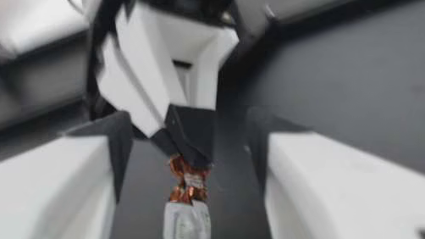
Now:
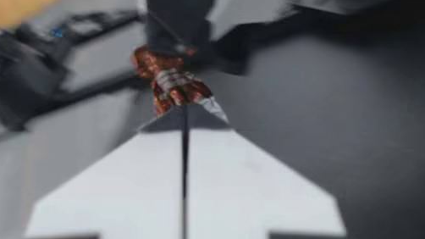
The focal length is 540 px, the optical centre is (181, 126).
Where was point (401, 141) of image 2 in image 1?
[226, 172]
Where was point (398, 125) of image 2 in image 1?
[222, 161]
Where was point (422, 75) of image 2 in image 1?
[237, 122]
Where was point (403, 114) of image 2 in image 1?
[226, 152]
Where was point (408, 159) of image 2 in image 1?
[232, 186]
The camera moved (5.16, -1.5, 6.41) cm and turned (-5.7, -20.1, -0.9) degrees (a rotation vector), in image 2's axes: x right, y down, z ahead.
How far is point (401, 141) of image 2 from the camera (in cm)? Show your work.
Match in image 1: (226, 172)
Lens distortion: small
Without the rotation = (226, 172) rotated by (5.7, 20.1, 0.9) degrees = (430, 122)
Parallax in x = 430 − 401 = 29 px
Pixels from centre = 430 − 181 = 249 px
Depth = (focal length × move right − pixels from centre × move ahead) / parallax = (540 × 5.16 − 249 × 6.41) / 29 = (2786.4 − 1596.09) / 29 = 1190.31 / 29 = 41.0 cm
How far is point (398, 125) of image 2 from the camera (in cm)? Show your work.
Match in image 1: (222, 161)
Lens distortion: small
Without the rotation = (222, 161) rotated by (5.7, 20.1, 0.9) degrees = (426, 110)
Parallax in x = 426 − 398 = 28 px
Pixels from centre = 426 − 181 = 245 px
Depth = (focal length × move right − pixels from centre × move ahead) / parallax = (540 × 5.16 − 245 × 6.41) / 28 = (2786.4 − 1570.45) / 28 = 1215.95 / 28 = 43.4 cm
